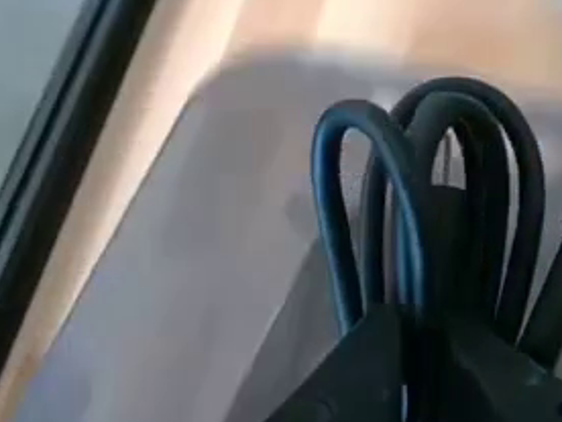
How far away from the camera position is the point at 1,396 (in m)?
0.287

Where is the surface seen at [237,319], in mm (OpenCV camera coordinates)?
(-16, 41, 251)

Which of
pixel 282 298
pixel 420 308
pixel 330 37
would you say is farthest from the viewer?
pixel 330 37

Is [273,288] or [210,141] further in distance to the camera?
[210,141]

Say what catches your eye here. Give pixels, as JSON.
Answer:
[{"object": "small bundled black USB cable", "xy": [432, 184]}]

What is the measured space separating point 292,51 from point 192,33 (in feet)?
0.202

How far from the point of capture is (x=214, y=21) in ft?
1.072

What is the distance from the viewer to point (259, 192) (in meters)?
0.268

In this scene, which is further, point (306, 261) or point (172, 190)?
point (172, 190)

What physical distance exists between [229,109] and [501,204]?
194 mm

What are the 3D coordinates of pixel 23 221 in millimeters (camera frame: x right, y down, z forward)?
(-114, 5, 309)

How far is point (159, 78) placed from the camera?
32.8 centimetres

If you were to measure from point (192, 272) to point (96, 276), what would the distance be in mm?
48

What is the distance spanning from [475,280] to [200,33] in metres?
0.246

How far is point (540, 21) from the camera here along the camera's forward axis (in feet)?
0.804

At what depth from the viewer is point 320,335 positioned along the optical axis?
0.233 meters

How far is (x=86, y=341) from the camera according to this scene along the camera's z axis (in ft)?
0.909

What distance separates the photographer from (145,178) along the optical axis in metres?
0.303
